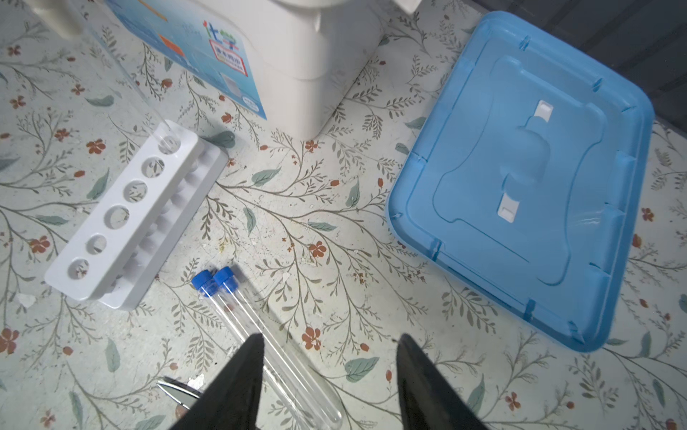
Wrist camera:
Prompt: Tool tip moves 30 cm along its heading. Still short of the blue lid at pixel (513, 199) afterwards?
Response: no

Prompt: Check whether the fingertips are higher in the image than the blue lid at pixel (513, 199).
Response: No.

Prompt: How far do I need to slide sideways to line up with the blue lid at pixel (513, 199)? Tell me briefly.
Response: That's 21 cm right.

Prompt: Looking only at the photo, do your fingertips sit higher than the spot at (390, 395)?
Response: Yes.

